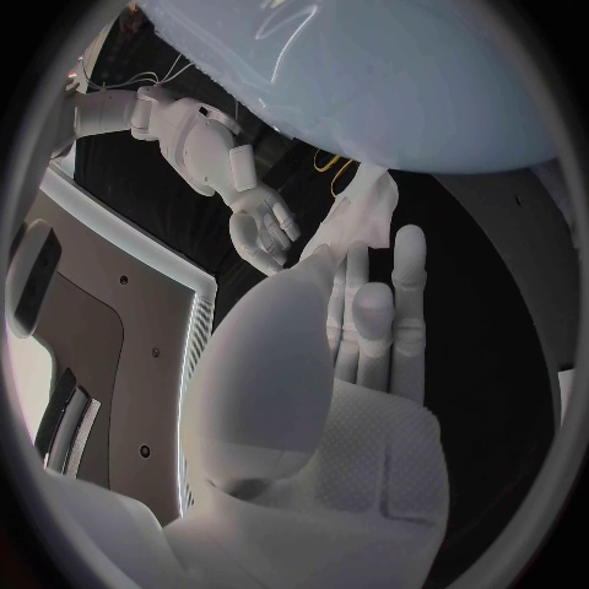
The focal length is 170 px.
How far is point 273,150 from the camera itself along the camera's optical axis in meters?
0.859

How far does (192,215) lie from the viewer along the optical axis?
3.302 feet

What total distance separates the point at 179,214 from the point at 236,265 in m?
0.539

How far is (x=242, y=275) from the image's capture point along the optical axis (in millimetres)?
1120

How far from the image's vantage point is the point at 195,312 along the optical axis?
3.978 ft

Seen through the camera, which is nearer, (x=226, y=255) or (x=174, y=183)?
(x=174, y=183)

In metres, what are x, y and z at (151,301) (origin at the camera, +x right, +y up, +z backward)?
(-1.062, -0.030, -0.952)

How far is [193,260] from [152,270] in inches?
14.54

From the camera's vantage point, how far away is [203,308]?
126.9 centimetres

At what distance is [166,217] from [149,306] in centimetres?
53.9

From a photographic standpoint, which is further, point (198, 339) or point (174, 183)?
point (198, 339)

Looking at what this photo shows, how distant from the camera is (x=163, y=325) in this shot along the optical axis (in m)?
0.986

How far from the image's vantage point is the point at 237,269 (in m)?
1.201

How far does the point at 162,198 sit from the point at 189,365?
3.249 feet

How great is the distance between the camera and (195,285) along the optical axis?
4.174 feet

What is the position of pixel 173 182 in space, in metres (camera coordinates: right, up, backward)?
(-0.799, 0.596, -0.815)
